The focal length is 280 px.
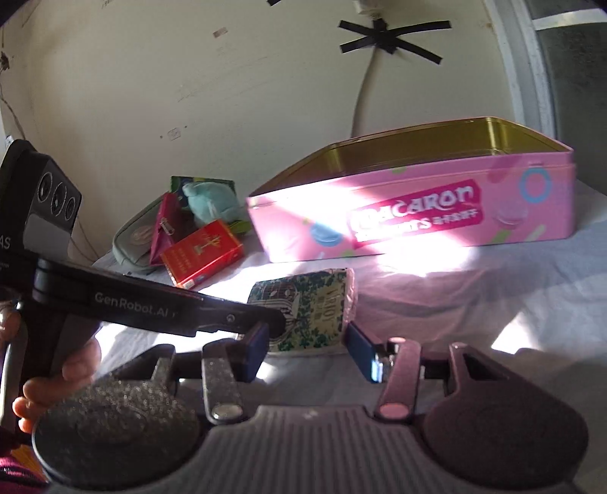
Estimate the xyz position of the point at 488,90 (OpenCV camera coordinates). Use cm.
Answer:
(35.3, -33.9, 40.4)

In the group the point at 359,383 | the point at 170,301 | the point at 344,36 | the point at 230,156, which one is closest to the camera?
the point at 170,301

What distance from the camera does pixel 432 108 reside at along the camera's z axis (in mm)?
452

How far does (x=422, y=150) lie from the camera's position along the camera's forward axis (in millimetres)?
423

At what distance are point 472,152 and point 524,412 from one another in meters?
0.464

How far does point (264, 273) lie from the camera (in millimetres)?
270

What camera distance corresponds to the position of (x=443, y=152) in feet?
1.350

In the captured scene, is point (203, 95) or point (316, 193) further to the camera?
point (203, 95)

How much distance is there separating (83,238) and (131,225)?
0.602 metres

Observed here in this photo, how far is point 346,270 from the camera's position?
6.37 inches

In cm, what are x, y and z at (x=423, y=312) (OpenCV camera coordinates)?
(6.9, 3.1, 16.2)

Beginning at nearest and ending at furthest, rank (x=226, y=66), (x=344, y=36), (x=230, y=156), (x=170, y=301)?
1. (x=170, y=301)
2. (x=344, y=36)
3. (x=226, y=66)
4. (x=230, y=156)

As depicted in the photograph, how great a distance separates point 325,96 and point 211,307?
0.493 metres

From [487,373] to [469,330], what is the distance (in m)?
0.080

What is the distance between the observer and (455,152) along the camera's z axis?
0.403 metres

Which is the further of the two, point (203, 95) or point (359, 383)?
point (203, 95)

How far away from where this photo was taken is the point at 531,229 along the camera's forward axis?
0.543ft

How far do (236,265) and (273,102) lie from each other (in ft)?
1.206

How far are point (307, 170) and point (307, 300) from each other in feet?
0.905

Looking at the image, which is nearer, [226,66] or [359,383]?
[359,383]

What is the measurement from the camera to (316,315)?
5.92 inches

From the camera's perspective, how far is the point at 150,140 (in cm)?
55.8

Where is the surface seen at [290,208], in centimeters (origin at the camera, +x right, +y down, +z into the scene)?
(-1.6, -4.4, 23.4)
